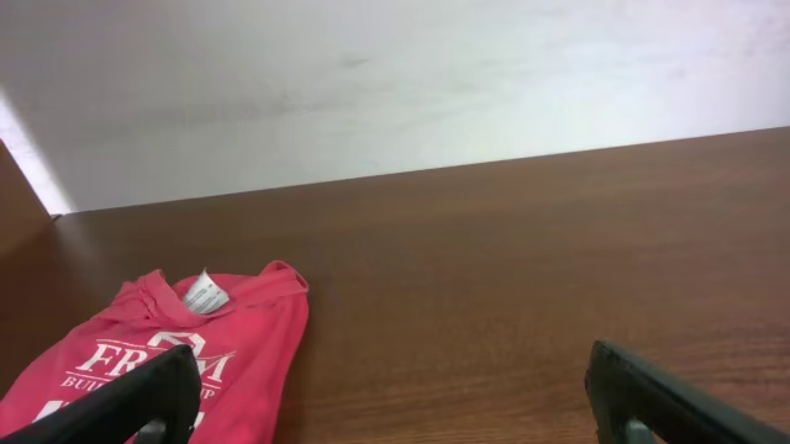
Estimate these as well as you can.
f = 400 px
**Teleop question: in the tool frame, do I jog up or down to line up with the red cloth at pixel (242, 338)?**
Move the gripper down.

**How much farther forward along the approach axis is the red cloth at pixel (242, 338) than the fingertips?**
Roughly 165 millimeters ahead of the tips.

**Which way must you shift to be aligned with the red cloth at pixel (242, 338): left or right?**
The red cloth at pixel (242, 338)? left.

